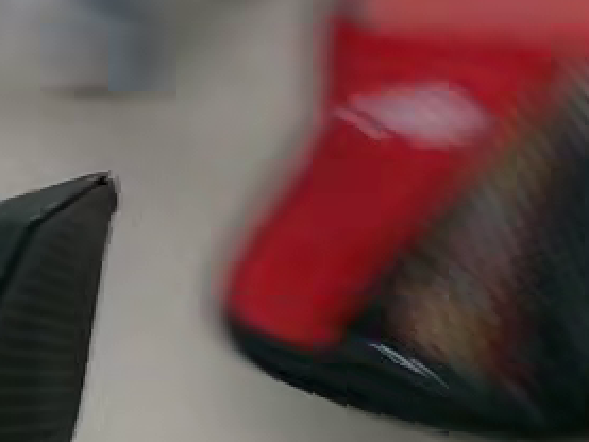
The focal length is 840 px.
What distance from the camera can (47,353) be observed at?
81 mm

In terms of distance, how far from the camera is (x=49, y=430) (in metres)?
0.082

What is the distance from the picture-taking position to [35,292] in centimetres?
7.7

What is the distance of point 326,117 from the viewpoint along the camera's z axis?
259mm

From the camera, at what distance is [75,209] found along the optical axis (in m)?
0.088
